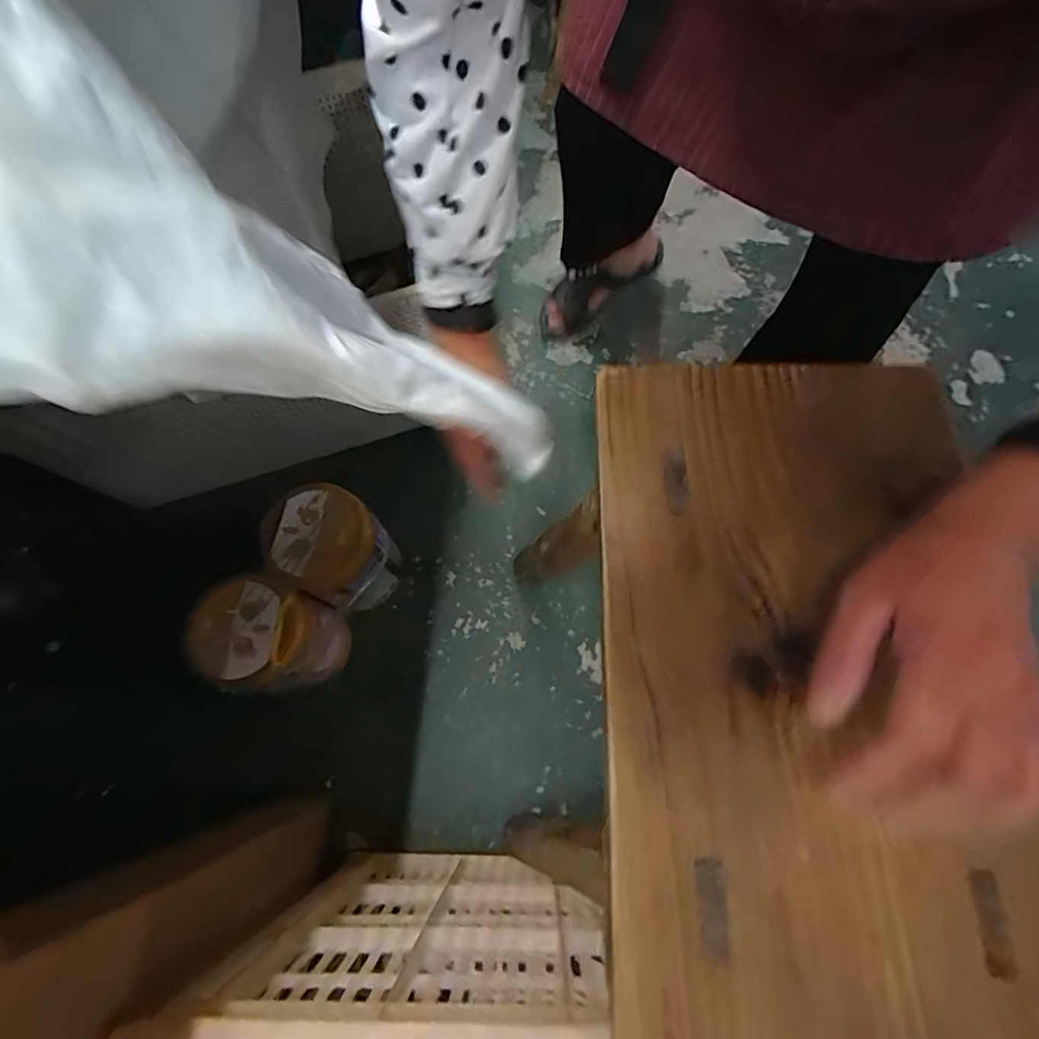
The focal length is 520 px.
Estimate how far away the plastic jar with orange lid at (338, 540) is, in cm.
70.4
